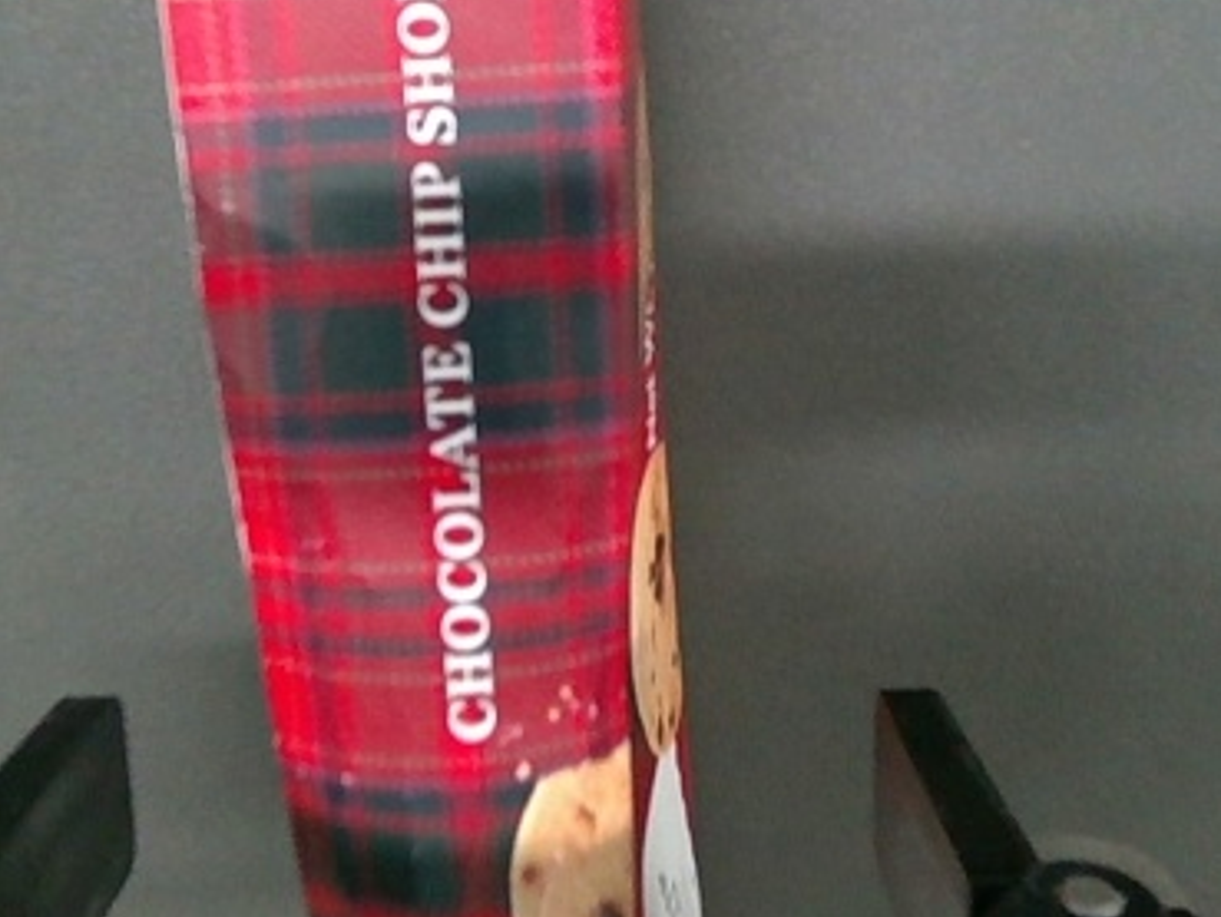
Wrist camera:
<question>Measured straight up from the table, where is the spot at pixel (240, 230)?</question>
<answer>It's 8.9 centimeters up.</answer>
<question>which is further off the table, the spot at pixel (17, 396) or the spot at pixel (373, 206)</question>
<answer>It's the spot at pixel (373, 206).</answer>
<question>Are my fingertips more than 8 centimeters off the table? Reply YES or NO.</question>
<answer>NO</answer>
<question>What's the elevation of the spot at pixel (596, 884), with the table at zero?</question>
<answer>It's 8.6 centimeters up.</answer>
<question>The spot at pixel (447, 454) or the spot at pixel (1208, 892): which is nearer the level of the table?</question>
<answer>The spot at pixel (1208, 892) is lower.</answer>
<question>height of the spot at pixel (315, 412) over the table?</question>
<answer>Its height is 8.9 centimeters.</answer>
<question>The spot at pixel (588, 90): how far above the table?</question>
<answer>It's 8.9 centimeters up.</answer>
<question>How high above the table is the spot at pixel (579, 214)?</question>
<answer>It's 8.9 centimeters up.</answer>
